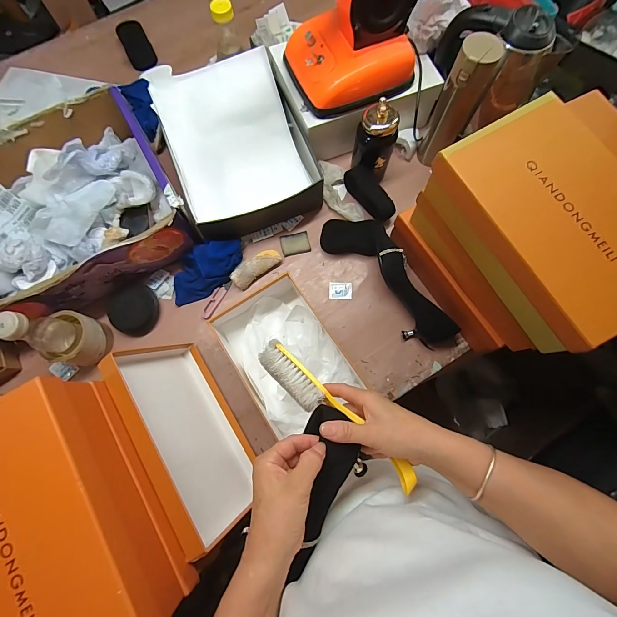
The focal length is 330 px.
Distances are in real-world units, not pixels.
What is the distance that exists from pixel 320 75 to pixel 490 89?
331mm

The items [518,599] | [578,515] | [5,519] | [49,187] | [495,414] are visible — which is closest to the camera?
[518,599]

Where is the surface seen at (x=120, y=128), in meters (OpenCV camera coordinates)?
(-0.392, -0.375, 0.680)

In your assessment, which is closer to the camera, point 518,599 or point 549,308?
point 518,599

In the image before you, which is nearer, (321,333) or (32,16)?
(321,333)

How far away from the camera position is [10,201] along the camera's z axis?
2.137 ft

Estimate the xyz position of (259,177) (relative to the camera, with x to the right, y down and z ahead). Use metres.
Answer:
(-0.100, -0.265, 0.665)

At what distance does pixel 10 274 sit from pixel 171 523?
0.572 meters

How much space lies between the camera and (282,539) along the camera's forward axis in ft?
0.958

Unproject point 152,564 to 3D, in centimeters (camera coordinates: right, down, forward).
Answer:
(-16.9, 27.8, 35.5)

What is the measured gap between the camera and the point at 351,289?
0.657 metres

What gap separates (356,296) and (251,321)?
0.213 metres

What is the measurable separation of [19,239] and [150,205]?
0.857ft

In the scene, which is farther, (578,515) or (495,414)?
(495,414)

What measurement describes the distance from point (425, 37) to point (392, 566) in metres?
0.843

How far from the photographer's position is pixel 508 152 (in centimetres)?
40.6

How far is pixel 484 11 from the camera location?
554mm

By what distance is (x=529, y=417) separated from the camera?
3.414 feet

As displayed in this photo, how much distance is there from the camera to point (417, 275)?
656 millimetres

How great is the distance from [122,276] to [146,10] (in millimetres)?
736

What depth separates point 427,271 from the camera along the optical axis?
61.6 centimetres

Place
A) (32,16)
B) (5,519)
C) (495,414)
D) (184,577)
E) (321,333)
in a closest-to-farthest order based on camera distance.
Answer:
(5,519)
(184,577)
(321,333)
(495,414)
(32,16)

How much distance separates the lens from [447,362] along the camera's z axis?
0.621 m
